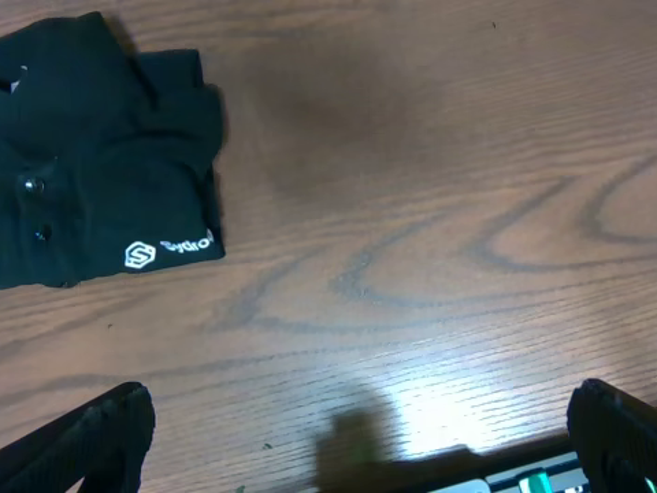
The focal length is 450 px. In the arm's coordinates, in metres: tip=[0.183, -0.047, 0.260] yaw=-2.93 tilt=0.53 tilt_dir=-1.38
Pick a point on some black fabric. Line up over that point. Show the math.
Black fabric: at (69, 171)
Going straight down, the gripper lands at: (356, 310)
Error right in the picture ≈ -0.211 m
Error up in the picture ≈ 0.102 m
Picture right, in the arm's axes = (cos(yaw), sin(yaw)) = (cos(-2.93), sin(-2.93)) = (-0.978, -0.210)
Picture up, in the arm's axes = (-sin(yaw), cos(yaw)) = (0.210, -0.978)
Move = error right × picture right + error up × picture up = -0.211 × (-0.978, -0.210) + 0.102 × (0.210, -0.978) = (0.228, -0.055) m
New position = tip + move = (0.183, -0.047) + (0.228, -0.055) = (0.411, -0.102) m
Length of the move = √(0.228² + (-0.055)²) = 0.235 m
Lined up already (within 0.02 m)? 0.235 ≥ 0.02, so no
